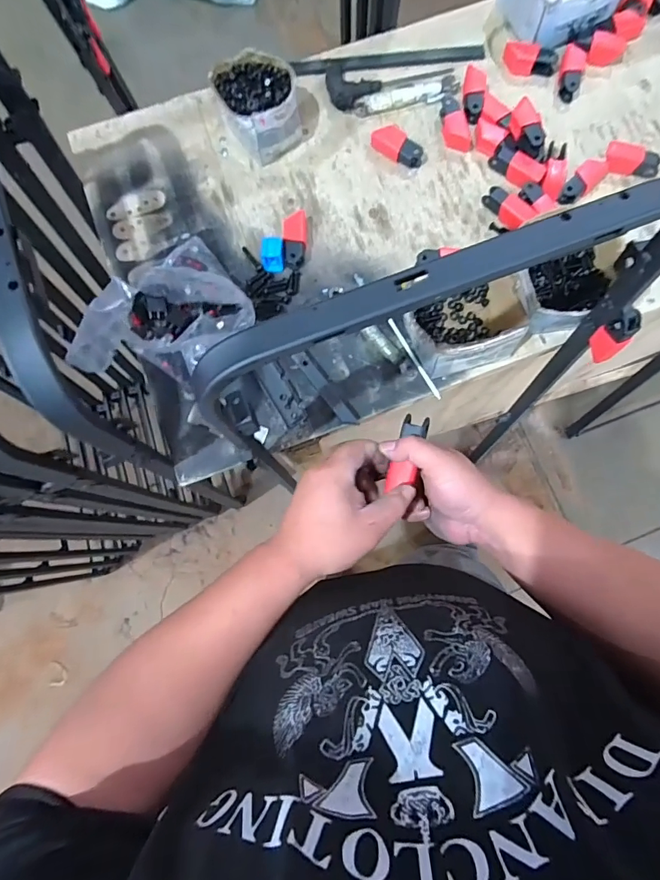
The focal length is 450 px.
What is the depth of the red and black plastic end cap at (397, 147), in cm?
70.0
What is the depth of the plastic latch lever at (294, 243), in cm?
66.6
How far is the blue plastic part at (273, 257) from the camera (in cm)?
66.3
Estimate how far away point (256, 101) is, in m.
0.642
